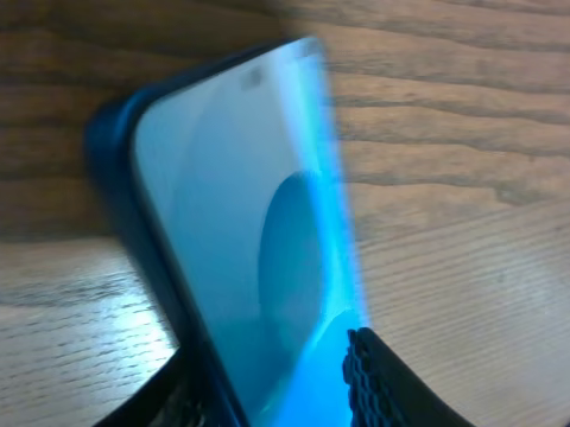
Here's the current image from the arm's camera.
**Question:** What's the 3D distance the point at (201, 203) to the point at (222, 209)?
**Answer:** 0.6 cm

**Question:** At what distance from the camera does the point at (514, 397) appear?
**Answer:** 22.7 cm

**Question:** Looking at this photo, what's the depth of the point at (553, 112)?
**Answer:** 15.5 cm

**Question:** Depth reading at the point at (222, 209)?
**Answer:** 10.2 cm

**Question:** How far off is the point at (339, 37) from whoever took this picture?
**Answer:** 10.9 cm

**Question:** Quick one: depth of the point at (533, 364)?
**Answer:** 22.1 cm

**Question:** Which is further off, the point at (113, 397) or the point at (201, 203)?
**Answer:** the point at (113, 397)

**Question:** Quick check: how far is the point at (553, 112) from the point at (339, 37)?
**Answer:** 10.4 cm

